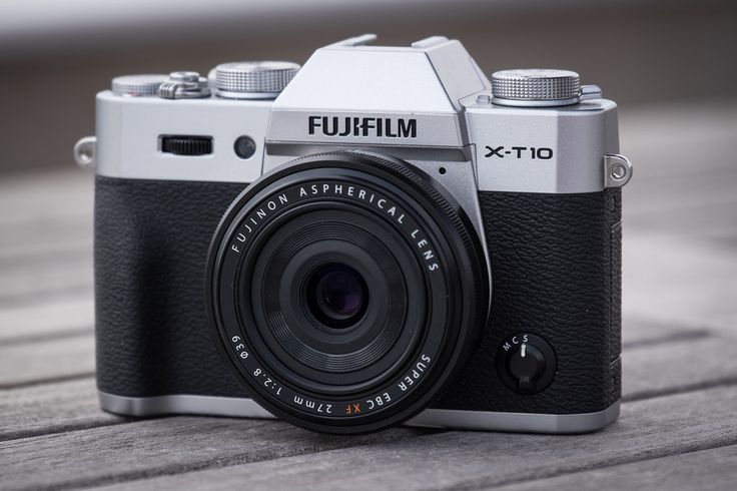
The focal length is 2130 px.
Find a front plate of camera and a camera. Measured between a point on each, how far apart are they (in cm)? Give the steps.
Front plate of camera: at (345, 291), depth: about 46.6 cm
Camera: at (359, 242), depth: about 45.6 cm
Offset in the image plane: about 1.1 cm
Depth offset = 46.6 - 45.6 = 1.0 cm
Total distance = sqrt(offset in the image plane^2 + depth offset^2) = sqrt(1.1^2 + 1.0^2) = 1.5 cm
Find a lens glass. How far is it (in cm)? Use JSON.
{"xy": [336, 296], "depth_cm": 46.7}
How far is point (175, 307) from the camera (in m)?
0.483
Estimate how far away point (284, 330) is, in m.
0.464
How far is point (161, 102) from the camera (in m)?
0.476
